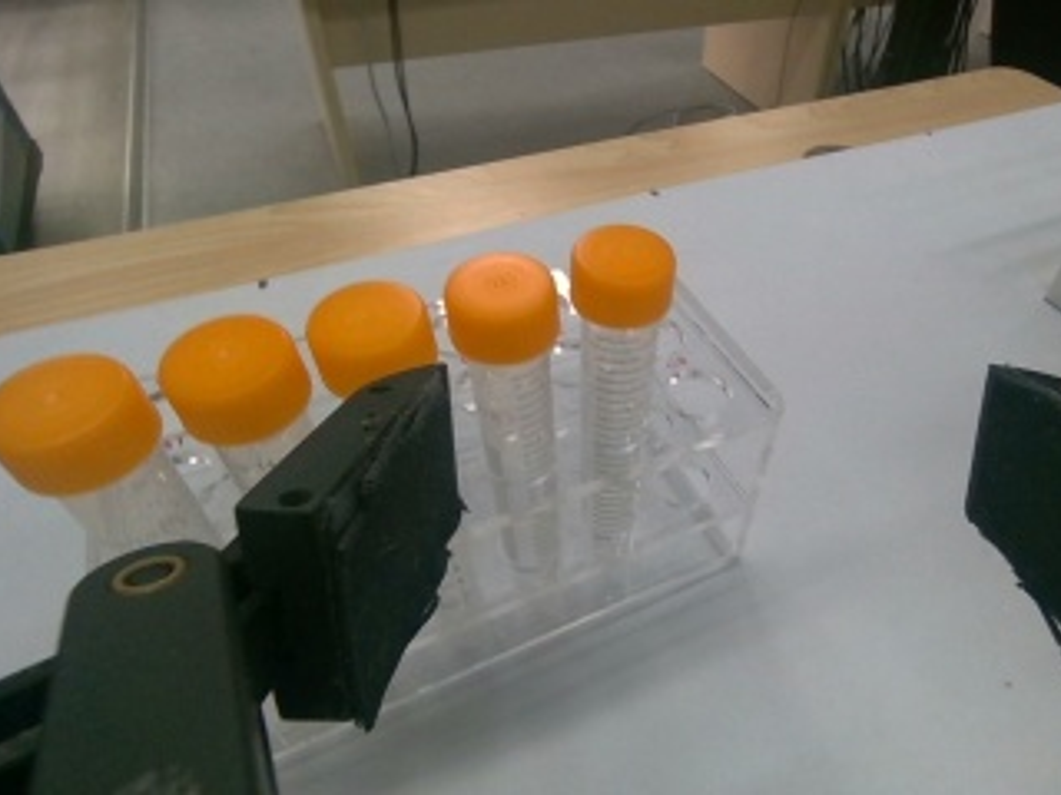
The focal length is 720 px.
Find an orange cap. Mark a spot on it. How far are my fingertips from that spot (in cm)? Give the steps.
Where the fingertips would meet: at (703, 410), depth ≈ 11.2 cm
Orange cap: at (67, 422), depth ≈ 10.5 cm
Ahead = object depth - fingertip depth = 10.5 - 11.2 = -0.7 cm
Right of the fingertips ≈ -9.4 cm
Down from the fingertips ≈ 0.2 cm
Straight-line distance = sqrt(ahead^2 + right^2 + down^2) = sqrt((-0.7)^2 + (-9.4)^2 + 0.2^2) = 9.4 cm
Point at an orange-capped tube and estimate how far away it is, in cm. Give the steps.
Pixel: (369, 322)
Edge pixels: (312, 354), (426, 310)
Size in the image = sqrt((426 - 312)^2 + (354 - 310)^2) = 122 px
Actual size ≈ 2.0 cm
Distance from the camera = focal length * actual size / size in the image = 720 * 2.0 / 122 = 11.8 cm
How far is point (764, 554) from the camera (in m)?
0.23
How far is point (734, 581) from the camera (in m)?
0.23
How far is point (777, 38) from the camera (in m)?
1.90
